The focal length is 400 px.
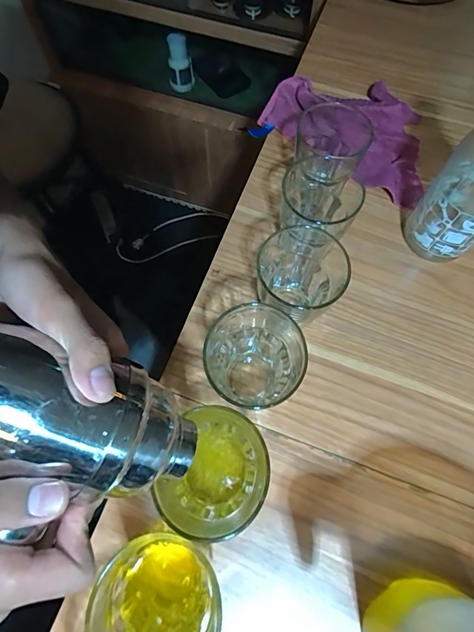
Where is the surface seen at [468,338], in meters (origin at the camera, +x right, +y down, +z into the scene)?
(0.280, 0.022, 0.491)

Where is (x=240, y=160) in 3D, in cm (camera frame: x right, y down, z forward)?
(1.2, -55.0, 132.3)

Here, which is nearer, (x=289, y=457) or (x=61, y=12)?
(x=289, y=457)

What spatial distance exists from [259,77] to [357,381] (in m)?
1.148

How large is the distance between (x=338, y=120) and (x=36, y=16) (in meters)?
1.068

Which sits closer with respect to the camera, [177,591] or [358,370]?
[177,591]

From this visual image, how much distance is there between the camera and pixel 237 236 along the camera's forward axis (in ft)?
1.740

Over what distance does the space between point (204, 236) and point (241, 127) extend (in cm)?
53.3

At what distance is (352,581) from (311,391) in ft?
0.554

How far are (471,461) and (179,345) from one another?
33.6 centimetres

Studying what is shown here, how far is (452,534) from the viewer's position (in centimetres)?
42.9

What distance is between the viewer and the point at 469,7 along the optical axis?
0.711 m

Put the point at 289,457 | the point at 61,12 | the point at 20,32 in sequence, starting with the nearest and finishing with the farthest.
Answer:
the point at 289,457 < the point at 20,32 < the point at 61,12

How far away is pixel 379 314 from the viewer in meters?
0.498

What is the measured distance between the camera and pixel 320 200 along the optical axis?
0.476 m

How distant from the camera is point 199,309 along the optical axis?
19.60 inches

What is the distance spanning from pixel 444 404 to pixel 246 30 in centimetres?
97.7

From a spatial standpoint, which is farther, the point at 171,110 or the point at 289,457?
the point at 171,110

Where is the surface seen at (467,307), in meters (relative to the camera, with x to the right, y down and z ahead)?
(0.291, -0.015, 0.505)

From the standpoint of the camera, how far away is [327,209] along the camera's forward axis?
1.565ft

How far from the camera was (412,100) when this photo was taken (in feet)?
2.053

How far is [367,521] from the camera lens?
0.432m

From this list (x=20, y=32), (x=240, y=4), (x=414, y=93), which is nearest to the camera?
(x=414, y=93)
